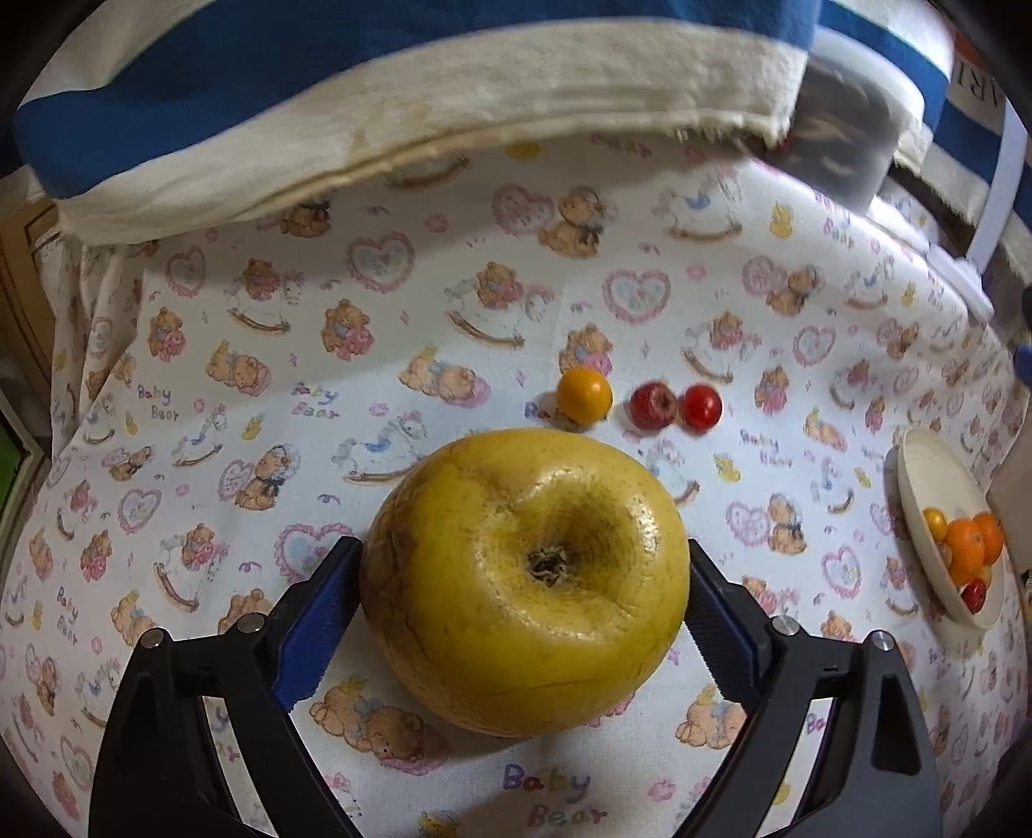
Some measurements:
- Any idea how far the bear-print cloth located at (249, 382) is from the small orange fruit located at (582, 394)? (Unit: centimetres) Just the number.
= 19.3
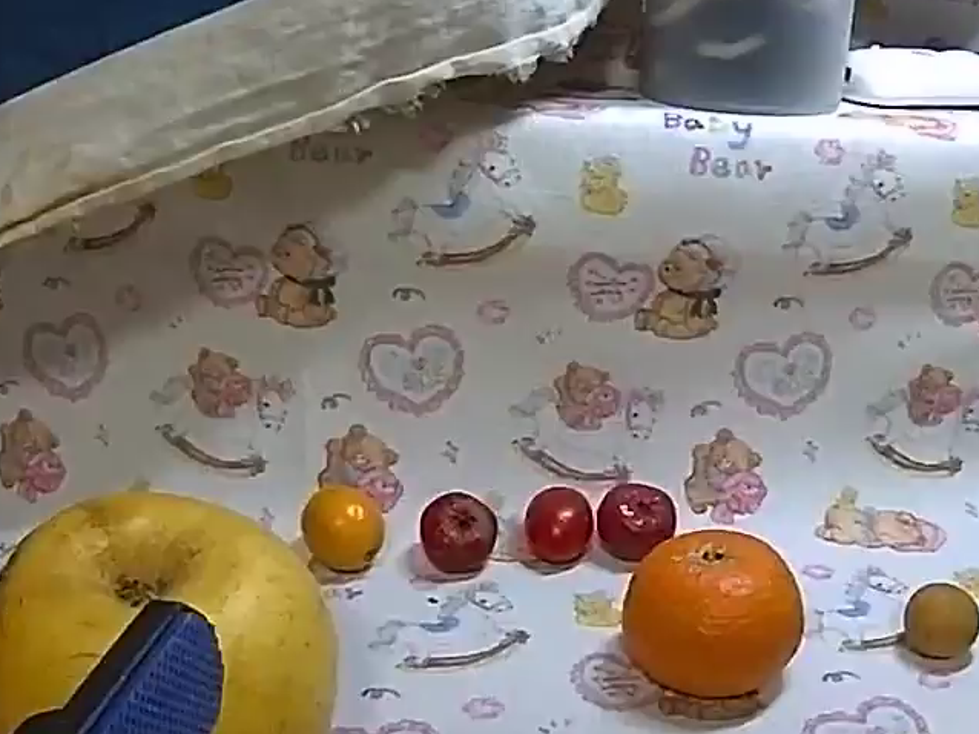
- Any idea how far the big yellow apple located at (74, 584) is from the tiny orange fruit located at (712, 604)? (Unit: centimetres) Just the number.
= 15.8
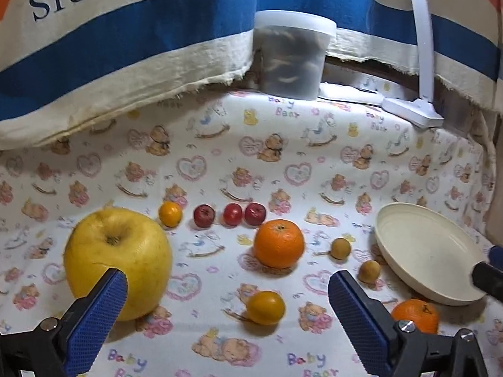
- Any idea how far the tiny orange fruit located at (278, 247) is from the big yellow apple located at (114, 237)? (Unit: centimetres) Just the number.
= 14.1
